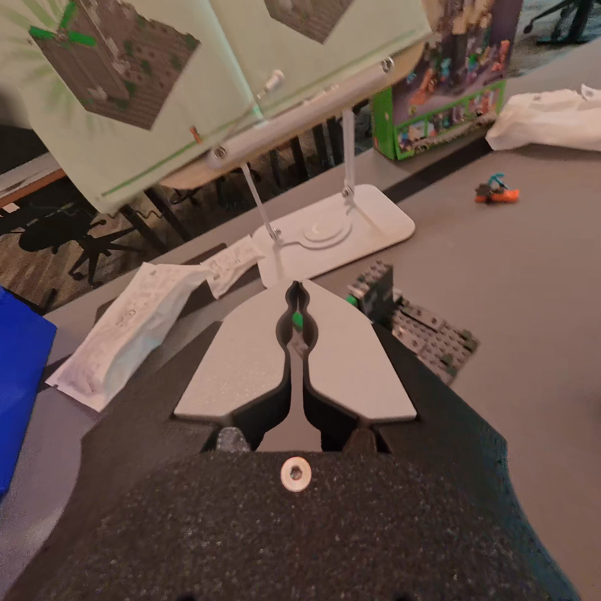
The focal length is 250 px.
point-to-point distance the surface at column 20, row 331–the surface at column 150, row 249 (metres): 1.896
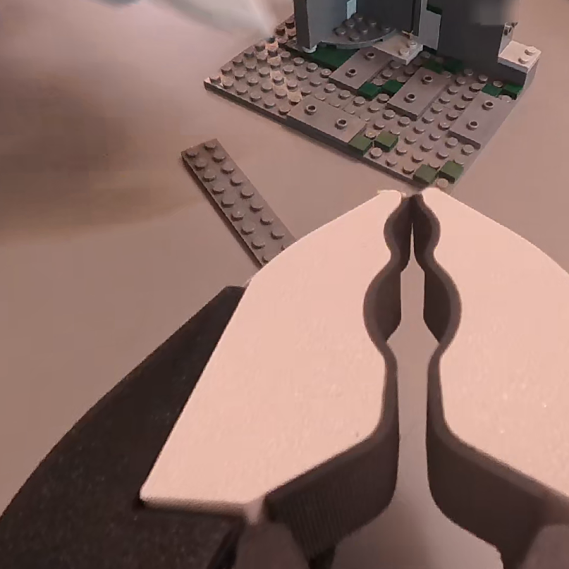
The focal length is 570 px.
point-to-point distance the surface at column 8, row 266–the surface at column 550, row 368 (metres): 0.202
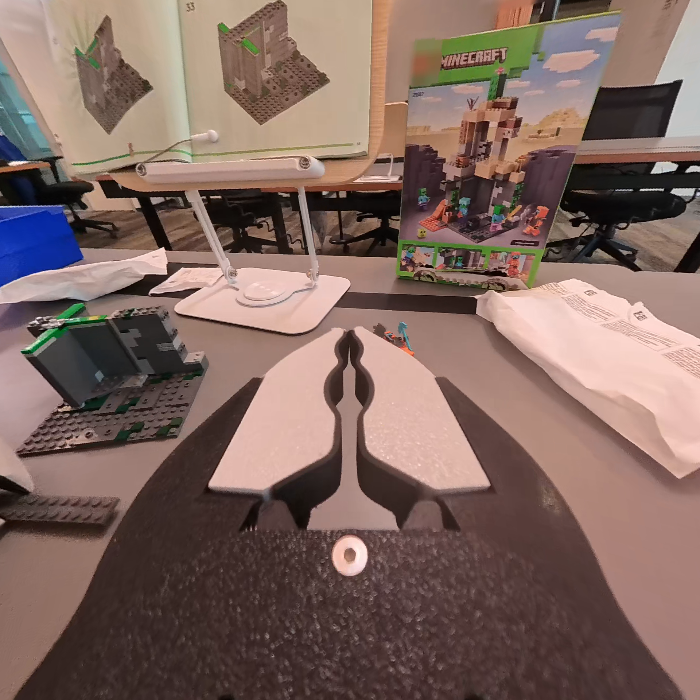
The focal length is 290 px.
point-to-point distance the surface at column 308, row 276–the surface at column 671, row 98 (metres): 2.711
